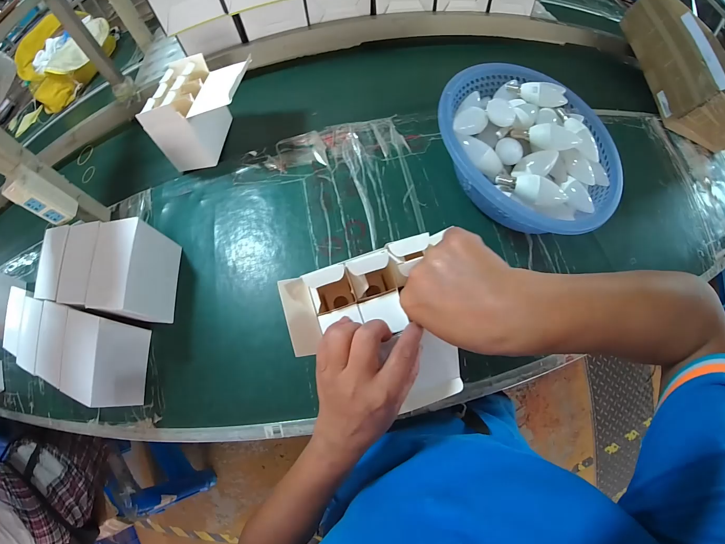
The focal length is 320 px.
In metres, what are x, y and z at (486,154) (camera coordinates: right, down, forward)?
(0.156, -0.143, 0.358)

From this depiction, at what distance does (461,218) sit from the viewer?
1.419 ft

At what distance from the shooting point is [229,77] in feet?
1.18

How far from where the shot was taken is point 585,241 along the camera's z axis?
421 millimetres

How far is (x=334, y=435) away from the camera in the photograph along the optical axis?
25.5cm

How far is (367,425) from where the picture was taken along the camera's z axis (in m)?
0.24

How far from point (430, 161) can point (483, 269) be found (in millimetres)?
301

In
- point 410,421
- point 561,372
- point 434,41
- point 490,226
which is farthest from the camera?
point 561,372

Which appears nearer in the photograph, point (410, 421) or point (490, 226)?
point (410, 421)

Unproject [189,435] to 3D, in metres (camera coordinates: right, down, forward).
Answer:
(-0.233, 0.229, 0.354)

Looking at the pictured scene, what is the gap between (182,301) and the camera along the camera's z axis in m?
0.41

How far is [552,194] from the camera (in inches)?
13.89

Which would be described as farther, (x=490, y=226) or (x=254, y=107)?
(x=254, y=107)

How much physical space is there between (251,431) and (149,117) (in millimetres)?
456

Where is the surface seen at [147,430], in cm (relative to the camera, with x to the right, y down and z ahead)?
(-31.2, 23.9, 35.4)

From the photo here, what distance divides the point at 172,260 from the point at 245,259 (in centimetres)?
11.2

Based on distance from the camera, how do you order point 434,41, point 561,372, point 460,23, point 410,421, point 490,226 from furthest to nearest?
1. point 561,372
2. point 434,41
3. point 460,23
4. point 490,226
5. point 410,421

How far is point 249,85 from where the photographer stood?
55.1cm

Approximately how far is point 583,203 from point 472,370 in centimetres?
26.5

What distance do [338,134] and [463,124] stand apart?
0.20 meters

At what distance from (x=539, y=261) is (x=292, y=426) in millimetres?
399

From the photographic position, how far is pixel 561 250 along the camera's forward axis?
41.3 cm
